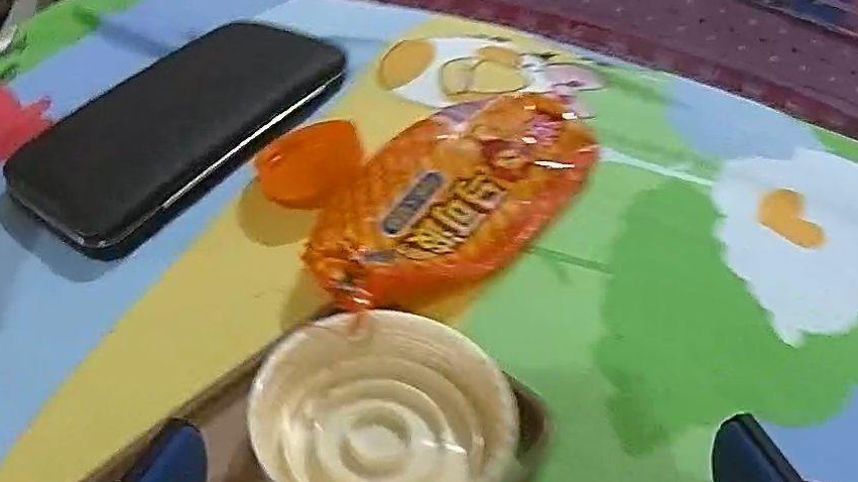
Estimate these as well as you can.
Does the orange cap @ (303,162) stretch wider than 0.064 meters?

no

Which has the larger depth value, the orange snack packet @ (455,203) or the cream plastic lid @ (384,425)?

orange snack packet

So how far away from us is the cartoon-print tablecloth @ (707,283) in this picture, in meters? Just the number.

0.209

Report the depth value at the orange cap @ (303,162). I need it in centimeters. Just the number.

22.1

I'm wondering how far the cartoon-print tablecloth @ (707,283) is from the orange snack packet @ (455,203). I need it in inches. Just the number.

3.7

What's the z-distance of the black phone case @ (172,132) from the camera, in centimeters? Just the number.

22.3

